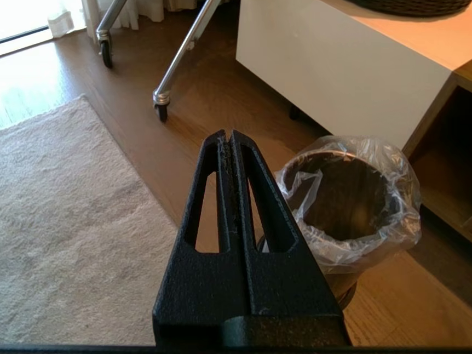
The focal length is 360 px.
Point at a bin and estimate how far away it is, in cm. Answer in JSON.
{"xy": [348, 200], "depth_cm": 69.1}
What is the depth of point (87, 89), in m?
1.260
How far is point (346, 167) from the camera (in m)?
0.657
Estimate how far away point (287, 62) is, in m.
0.973
